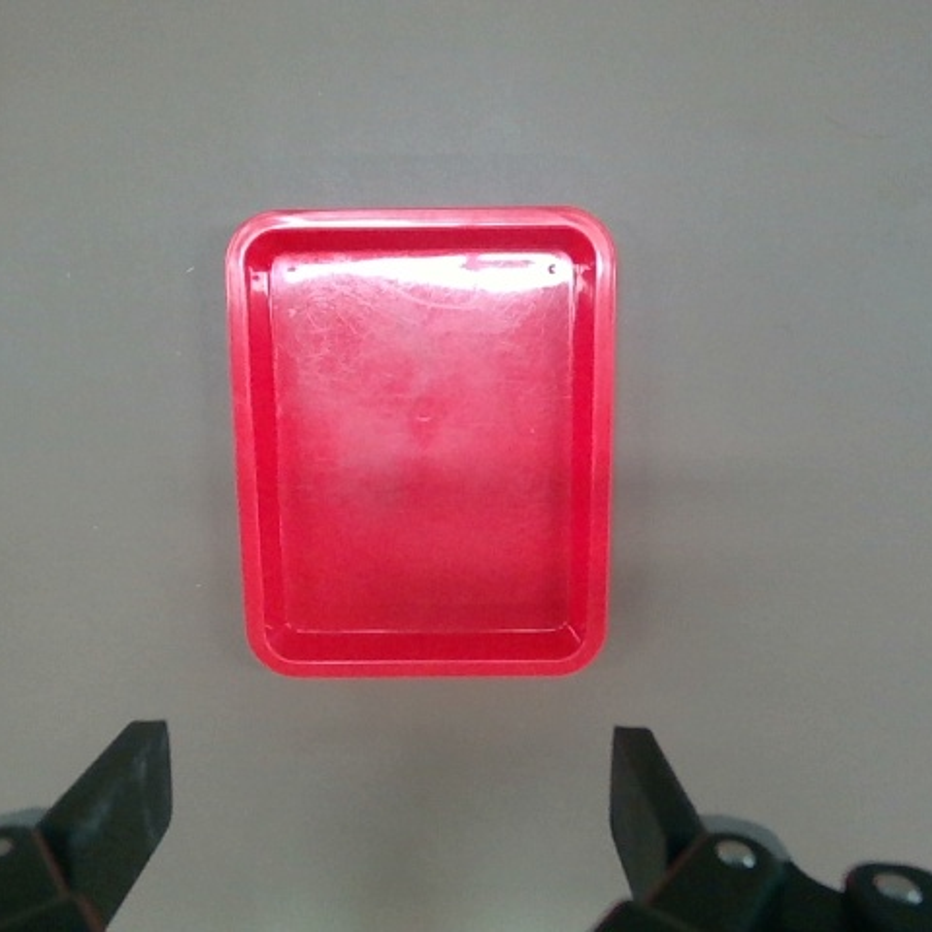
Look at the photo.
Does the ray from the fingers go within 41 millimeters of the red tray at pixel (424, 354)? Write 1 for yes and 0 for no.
0
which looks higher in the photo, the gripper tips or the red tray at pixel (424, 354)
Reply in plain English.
The red tray at pixel (424, 354) is higher in the photo.
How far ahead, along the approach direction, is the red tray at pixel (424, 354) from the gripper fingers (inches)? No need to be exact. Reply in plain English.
Along the tool axis, the red tray at pixel (424, 354) sits beyond the tool tip by 15 inches.
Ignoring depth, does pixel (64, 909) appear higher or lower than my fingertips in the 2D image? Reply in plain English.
Pixel (64, 909) is lower in the 2D image.
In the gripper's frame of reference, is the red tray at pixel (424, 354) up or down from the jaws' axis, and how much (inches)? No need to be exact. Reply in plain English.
The TCP, moving up or down in the gripper's frame to center on the red tray at pixel (424, 354), needs to go 4 inches up.
